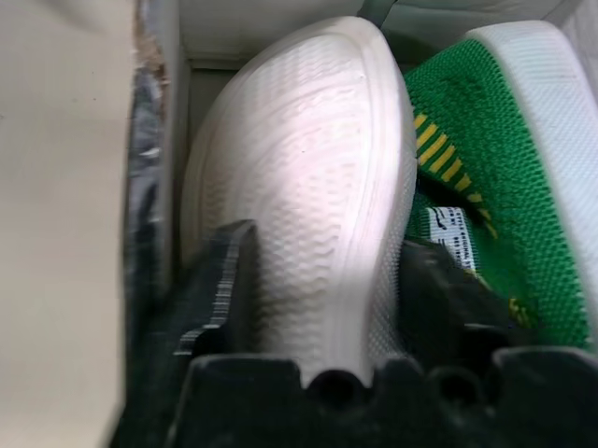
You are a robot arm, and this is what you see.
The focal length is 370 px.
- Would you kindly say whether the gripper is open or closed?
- The gripper is open.
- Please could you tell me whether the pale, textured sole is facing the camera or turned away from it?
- Facing the camera
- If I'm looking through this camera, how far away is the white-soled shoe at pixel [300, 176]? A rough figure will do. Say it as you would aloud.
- Ninety-seven millimetres
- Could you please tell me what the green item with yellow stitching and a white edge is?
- A green shoe
